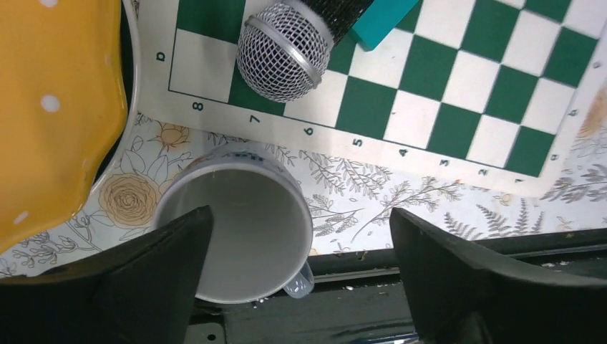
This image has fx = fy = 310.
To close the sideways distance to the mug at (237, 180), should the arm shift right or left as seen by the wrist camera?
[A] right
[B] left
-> B
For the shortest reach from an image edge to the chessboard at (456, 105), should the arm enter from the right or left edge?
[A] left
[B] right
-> B
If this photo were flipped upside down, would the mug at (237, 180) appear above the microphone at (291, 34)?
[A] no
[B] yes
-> B
